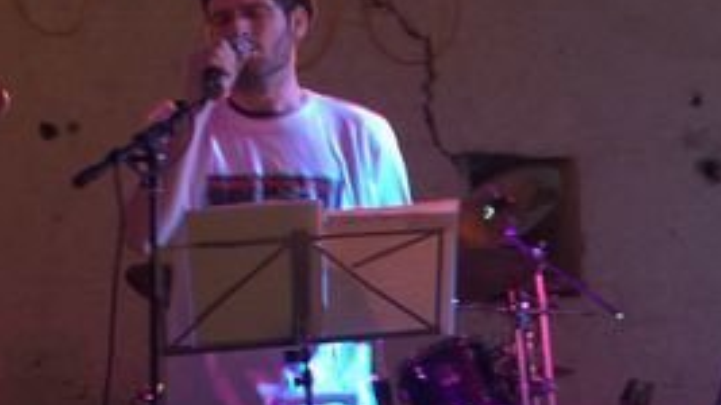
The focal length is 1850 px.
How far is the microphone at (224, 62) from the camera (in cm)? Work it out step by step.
Edges: (248, 34), (205, 97)
Physical size parallel to the image plane ≈ 15.7 cm
Size in pixels = sqrt((248 - 205)^2 + (97 - 34)^2) = 76 px
Depth = focal length * physical size / size in pixels = 1850 * 15.7 / 76 = 382.2 cm
